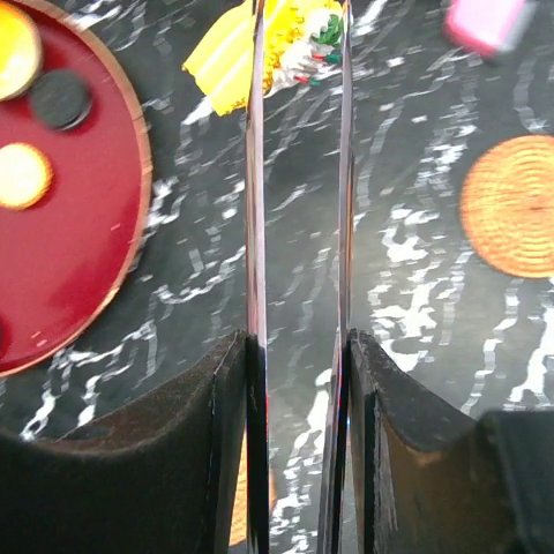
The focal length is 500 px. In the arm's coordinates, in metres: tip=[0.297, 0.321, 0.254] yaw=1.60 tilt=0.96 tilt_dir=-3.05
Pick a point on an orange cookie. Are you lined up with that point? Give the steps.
Orange cookie: at (536, 216)
Spot straight below the gripper: (336, 329)
Error right in the picture ~ 0.148 m
Error up in the picture ~ 0.083 m
Picture right, in the arm's axes = (cos(yaw), sin(yaw)) = (cos(1.60), sin(1.60)) = (-0.029, 1.000)
Picture up, in the arm's axes = (-sin(yaw), cos(yaw)) = (-1.000, -0.029)
Move = error right * picture right + error up * picture up = 0.148 * (-0.029, 1.000) + 0.083 * (-1.000, -0.029) = (-0.087, 0.146) m
New position = tip + move = (0.297, 0.321) + (-0.087, 0.146) = (0.210, 0.467) m
Distance to move = sqrt((-0.087)**2 + 0.146**2) = 0.170 m
Lined up (within 0.02 m)? 0.170 >= 0.02, so no
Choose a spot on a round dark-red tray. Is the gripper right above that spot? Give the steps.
Round dark-red tray: at (36, 262)
Spot straight below the gripper: (336, 329)
Error right in the picture ~ -0.236 m
Error up in the picture ~ 0.054 m
Picture right, in the arm's axes = (cos(yaw), sin(yaw)) = (cos(1.60), sin(1.60)) = (-0.029, 1.000)
Picture up, in the arm's axes = (-sin(yaw), cos(yaw)) = (-1.000, -0.029)
Move = error right * picture right + error up * picture up = -0.236 * (-0.029, 1.000) + 0.054 * (-1.000, -0.029) = (-0.047, -0.238) m
New position = tip + move = (0.297, 0.321) + (-0.047, -0.238) = (0.250, 0.083) m
Distance to move = sqrt((-0.047)**2 + (-0.238)**2) = 0.243 m
Lined up (within 0.02 m)? 0.243 >= 0.02, so no
